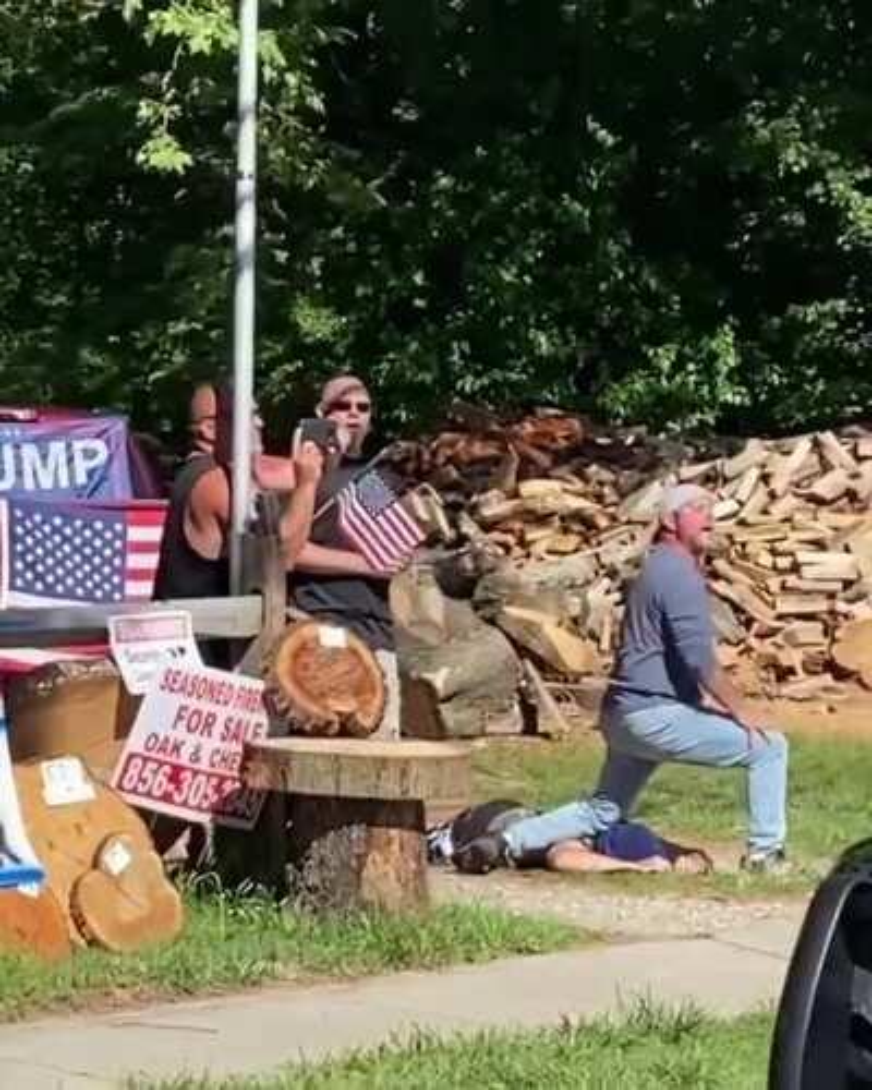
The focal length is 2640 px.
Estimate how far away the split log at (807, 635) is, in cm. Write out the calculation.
Endpoints: (780, 636), (827, 636)
Actual span ≈ 32.9 cm
Span in pixels = 827 − 780 = 47 px
Distance from the camera = focal length × actual span ÷ span in pixels = 2640 × 32.9 ÷ 47 = 1848.0 cm
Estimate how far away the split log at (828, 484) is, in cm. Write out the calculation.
Endpoints: (808, 498), (847, 473)
Actual span ≈ 35.0 cm
Span in pixels = √((847 − 808)² + (498 − 473)²) = 46 px
Distance from the camera = focal length × actual span ÷ span in pixels = 2640 × 35.0 ÷ 46 = 2008.7 cm
